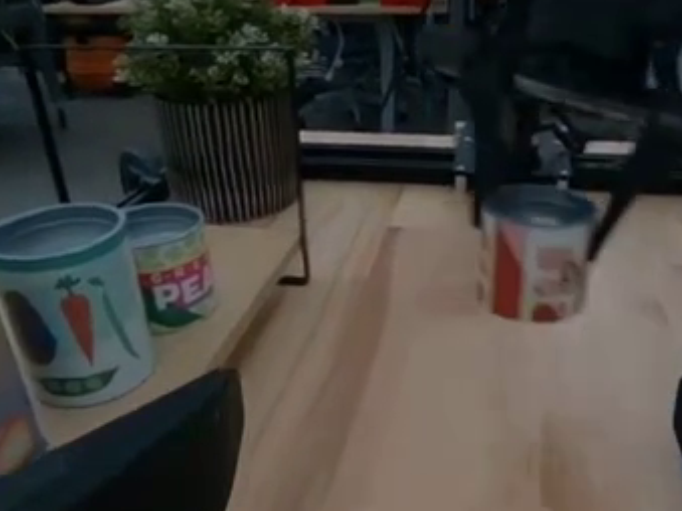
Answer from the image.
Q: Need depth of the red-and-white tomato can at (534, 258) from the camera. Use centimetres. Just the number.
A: 35.2
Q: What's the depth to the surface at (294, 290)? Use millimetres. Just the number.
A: 527
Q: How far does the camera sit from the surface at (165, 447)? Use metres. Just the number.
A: 0.080
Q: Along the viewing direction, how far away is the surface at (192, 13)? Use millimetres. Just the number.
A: 585
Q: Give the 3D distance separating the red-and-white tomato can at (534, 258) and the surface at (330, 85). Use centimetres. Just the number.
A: 356.2
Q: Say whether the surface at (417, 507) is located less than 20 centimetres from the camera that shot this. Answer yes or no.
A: no
